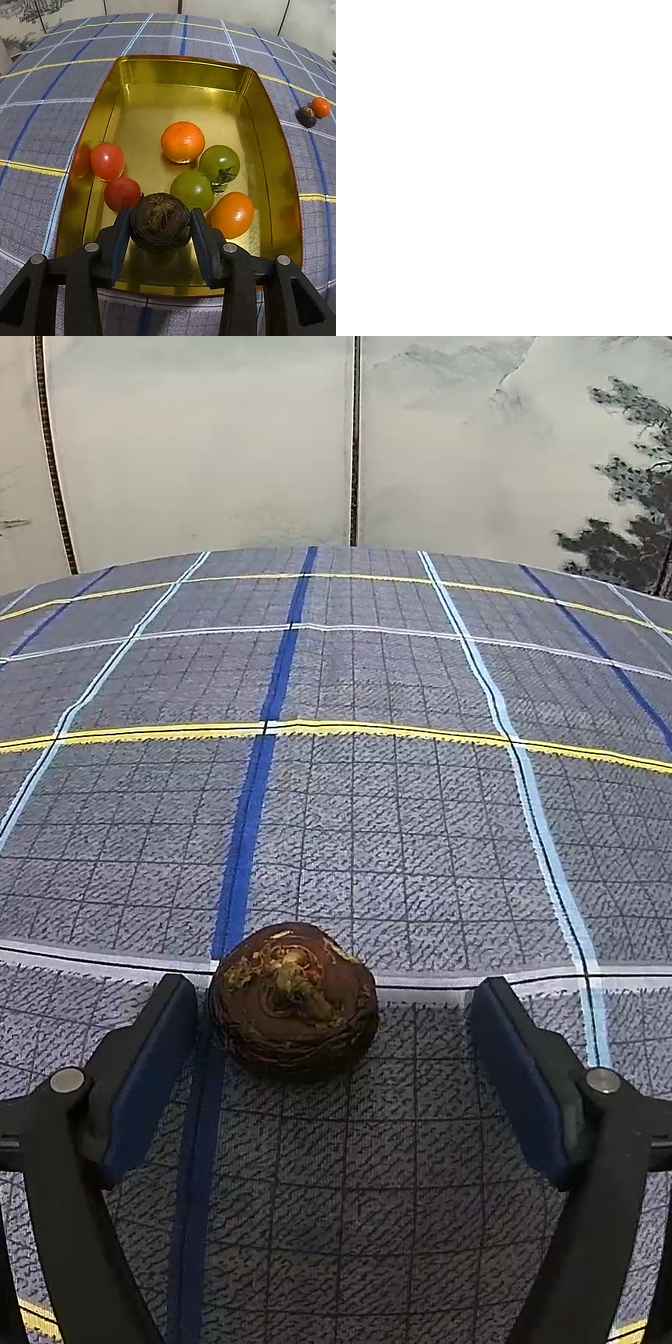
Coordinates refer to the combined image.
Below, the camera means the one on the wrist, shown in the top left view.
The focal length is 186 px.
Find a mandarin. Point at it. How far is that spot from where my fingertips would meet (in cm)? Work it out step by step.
Where the fingertips would meet: at (159, 212), depth ≈ 13.1 cm
Mandarin: at (182, 141), depth ≈ 15.9 cm
Ahead = object depth - fingertip depth = 15.9 - 13.1 = 2.8 cm
Right of the fingertips ≈ 2.0 cm
Down from the fingertips ≈ -5.4 cm
Distance = sqrt(ahead^2 + right^2 + down^2) = sqrt(2.8^2 + 2.0^2 + (-5.4)^2) = 6.4 cm
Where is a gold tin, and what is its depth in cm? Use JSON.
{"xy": [183, 71], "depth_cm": 21.7}
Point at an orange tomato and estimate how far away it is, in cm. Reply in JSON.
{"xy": [232, 215], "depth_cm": 12.9}
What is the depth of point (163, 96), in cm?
22.8
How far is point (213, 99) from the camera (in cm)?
22.7
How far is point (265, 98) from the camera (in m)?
0.17
